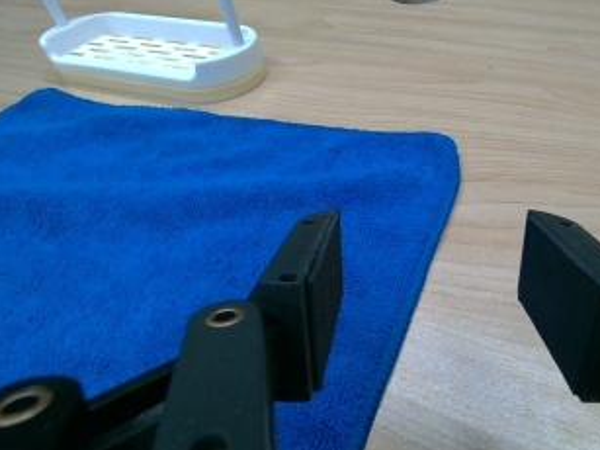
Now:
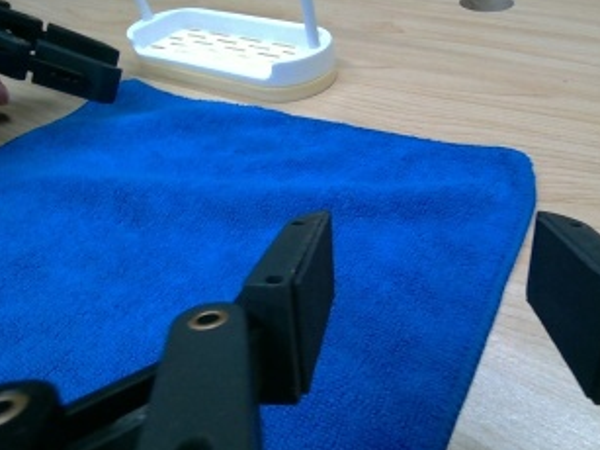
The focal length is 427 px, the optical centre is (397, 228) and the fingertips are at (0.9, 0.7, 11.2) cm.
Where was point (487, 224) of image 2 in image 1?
[413, 206]
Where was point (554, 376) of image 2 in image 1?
[476, 345]
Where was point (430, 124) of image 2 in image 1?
[359, 115]
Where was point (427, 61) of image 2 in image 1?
[356, 55]
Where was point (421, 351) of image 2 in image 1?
[346, 333]
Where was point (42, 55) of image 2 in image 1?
out of view
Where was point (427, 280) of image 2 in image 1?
[352, 265]
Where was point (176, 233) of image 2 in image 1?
[97, 241]
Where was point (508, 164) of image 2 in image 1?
[433, 148]
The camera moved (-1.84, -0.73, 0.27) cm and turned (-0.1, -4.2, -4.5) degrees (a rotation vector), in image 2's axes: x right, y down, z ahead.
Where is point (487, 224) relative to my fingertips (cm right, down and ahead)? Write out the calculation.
Match in image 1: (413, 206)
Lens distortion: small
Without the rotation = (413, 206) rotated by (0.1, 4.2, 4.5) degrees = (446, 208)
Shift in x = 446 - 487 = -41 px
Pixels from centre = 446 - 397 = 49 px
Depth = (focal length × move right - pixels from centre × move ahead) / shift = (427 × (-1.84) - 49 × 0.27) / (-41) = (-785.68 - 13.23) / (-41) = -798.91 / (-41) = 19.5 cm
Right of the camera = (x - centre x) × depth / focal length = (487 - 397) × 19.5 / 427 = 4.1 cm
Down from the camera = (y - centre y) × depth / focal length = (224 - 228) × 19.5 / 427 = -0.2 cm
From the fingertips = (right, down, depth) - fingertips = (4.1, -0.2, 19.5) - (0.9, 0.7, 11.2) = (3.2, -0.9, 8.3) cm
Between the fingers? no
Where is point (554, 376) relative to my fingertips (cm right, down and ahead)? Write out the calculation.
Match in image 1: (476, 345)
Lens distortion: small
Without the rotation = (476, 345) rotated by (0.1, 4.2, 4.5) degrees = (499, 353)
Shift in x = 499 - 554 = -55 px
Pixels from centre = 499 - 397 = 102 px
Depth = (focal length × move right - pixels from centre × move ahead) / shift = (427 × (-1.84) - 102 × 0.27) / (-55) = (-785.68 - 27.54) / (-55) = -813.22 / (-55) = 14.8 cm
Right of the camera = (x - centre x) × depth / focal length = (554 - 397) × 14.8 / 427 = 5.4 cm
Down from the camera = (y - centre y) × depth / focal length = (376 - 228) × 14.8 / 427 = 5.1 cm
From the fingertips = (right, down, depth) - fingertips = (5.4, 5.1, 14.8) - (0.9, 0.7, 11.2) = (4.5, 4.4, 3.6) cm
Between the fingers? no
